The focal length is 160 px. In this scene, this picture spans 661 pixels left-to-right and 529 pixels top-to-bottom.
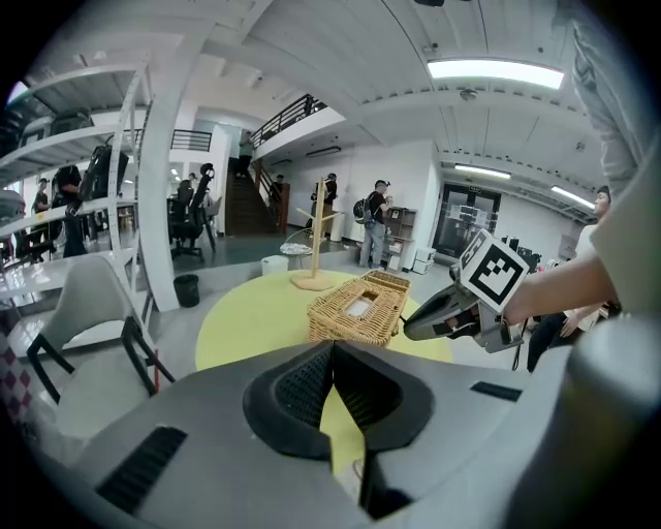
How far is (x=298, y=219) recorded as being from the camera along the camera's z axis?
502.4 cm

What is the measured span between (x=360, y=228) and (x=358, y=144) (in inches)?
83.35

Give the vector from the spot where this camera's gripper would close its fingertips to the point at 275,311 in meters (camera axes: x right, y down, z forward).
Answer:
(-0.147, 0.069, 0.261)

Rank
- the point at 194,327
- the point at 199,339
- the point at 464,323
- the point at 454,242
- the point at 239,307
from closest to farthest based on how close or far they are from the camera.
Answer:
the point at 464,323 < the point at 199,339 < the point at 239,307 < the point at 194,327 < the point at 454,242

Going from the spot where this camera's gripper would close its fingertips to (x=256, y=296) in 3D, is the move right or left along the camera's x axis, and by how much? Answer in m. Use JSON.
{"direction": "left", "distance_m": 0.220}

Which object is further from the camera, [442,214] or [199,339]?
[442,214]

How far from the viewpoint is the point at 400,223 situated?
3015 millimetres

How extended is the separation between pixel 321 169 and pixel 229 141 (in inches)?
98.14

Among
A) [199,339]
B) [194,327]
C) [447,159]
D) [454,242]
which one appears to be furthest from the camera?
[454,242]

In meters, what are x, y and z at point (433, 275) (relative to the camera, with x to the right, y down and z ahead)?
(2.328, 0.276, 3.156)

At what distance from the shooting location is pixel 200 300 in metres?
1.332

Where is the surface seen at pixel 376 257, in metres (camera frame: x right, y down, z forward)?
(0.920, -0.109, 3.044)

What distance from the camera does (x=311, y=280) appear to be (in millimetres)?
541

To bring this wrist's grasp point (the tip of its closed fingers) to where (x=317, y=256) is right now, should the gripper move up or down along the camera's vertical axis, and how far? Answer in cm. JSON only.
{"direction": "up", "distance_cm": 7.6}

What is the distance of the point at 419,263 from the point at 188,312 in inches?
153.38

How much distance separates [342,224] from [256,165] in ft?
11.852

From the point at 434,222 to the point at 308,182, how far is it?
411.6 cm

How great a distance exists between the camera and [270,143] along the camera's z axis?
3.632m

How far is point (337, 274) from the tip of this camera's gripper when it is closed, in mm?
550

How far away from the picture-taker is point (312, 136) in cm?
281.4

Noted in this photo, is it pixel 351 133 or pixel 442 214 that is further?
pixel 442 214

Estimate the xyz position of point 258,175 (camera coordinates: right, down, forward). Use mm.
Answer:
(-2313, -2845, 4374)

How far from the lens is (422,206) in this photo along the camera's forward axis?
2.690 m

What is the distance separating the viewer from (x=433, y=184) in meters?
2.865

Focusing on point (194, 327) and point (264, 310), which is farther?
point (194, 327)

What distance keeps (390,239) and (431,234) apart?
2.364 metres

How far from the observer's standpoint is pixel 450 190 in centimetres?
397.4
